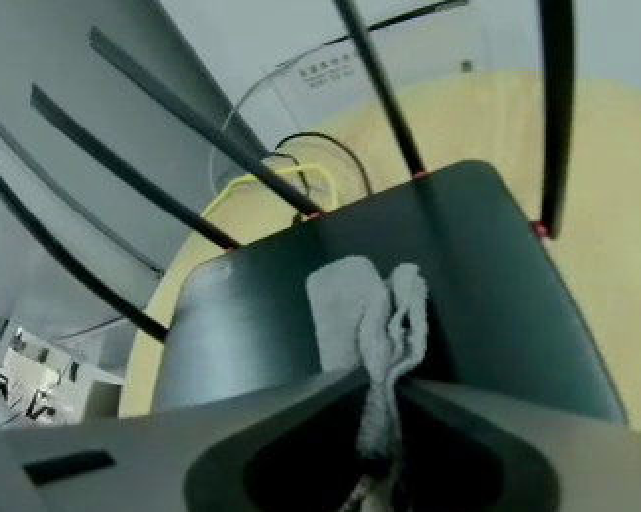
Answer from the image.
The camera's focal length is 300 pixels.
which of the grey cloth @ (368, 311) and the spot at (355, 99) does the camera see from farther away The spot at (355, 99) is further.
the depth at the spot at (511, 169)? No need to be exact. Estimated at 20 cm.
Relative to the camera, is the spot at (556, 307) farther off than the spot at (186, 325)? No
